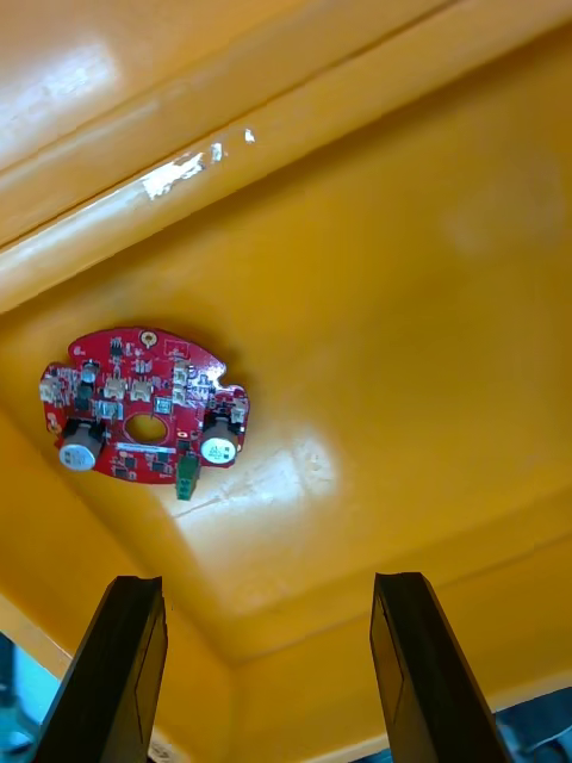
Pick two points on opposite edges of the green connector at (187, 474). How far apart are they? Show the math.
True size ~ 2.2 cm
Edge pixels: (187, 454), (187, 500)
Size in pixels = 500 - 454 = 46 px
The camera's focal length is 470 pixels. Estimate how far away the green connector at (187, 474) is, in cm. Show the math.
Distance from the camera = focal length * true size / size in pixels = 470 * 2.2 / 46 = 22.5 cm
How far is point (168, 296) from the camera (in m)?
0.20
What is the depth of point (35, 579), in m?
0.20
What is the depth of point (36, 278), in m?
0.13
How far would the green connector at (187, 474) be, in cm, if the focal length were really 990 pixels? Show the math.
Distance from the camera = focal length * true size / size in pixels = 990 * 2.2 / 46 = 47.3 cm
